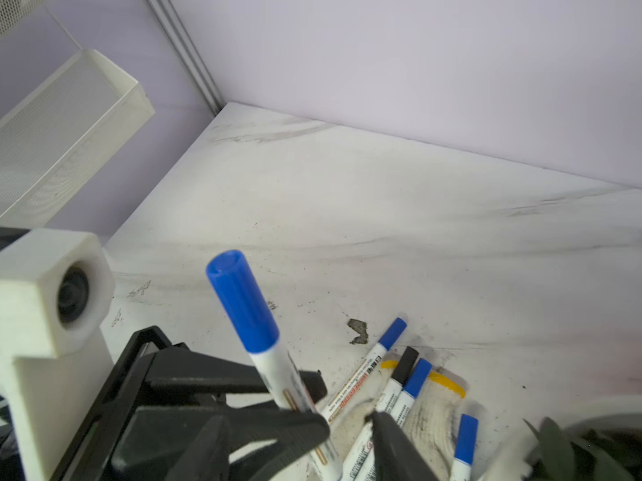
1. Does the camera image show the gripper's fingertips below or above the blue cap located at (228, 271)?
below
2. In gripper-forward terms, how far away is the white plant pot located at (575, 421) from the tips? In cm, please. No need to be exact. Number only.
3
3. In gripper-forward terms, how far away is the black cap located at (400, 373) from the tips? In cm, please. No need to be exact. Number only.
15
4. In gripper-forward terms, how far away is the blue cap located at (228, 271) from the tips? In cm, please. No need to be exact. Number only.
2
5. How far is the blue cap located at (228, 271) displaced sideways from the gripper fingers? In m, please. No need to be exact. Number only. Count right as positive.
-0.02
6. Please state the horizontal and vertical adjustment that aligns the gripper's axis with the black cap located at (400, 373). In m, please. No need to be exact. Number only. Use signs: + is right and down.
(0.10, 0.13)
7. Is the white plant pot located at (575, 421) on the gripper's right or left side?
right
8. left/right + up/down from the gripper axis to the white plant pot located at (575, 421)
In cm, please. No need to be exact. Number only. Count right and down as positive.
(13, 4)
